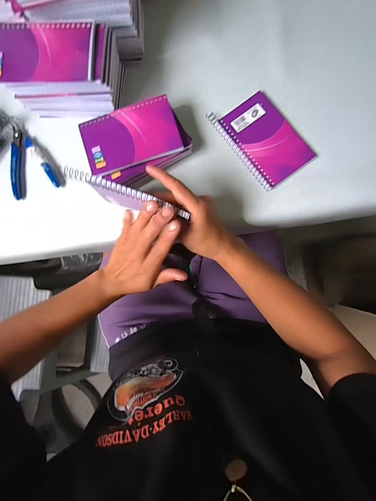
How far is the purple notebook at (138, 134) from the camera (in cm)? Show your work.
Endpoints: (85, 153), (178, 122)
Actual span ~ 13.4 cm
Span in the image = sqrt((178 - 85)**2 + (153 - 122)**2) = 98 px
Focal length ~ 240 px
Depth = focal length * actual span / span in the image = 240 * 13.4 / 98 = 32.8 cm
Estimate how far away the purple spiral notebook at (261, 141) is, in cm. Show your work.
Endpoints: (212, 112), (273, 188)
Actual span ~ 14.2 cm
Span in the image = sqrt((273 - 212)**2 + (188 - 112)**2) = 97 px
Depth = focal length * actual span / span in the image = 240 * 14.2 / 97 = 35.1 cm
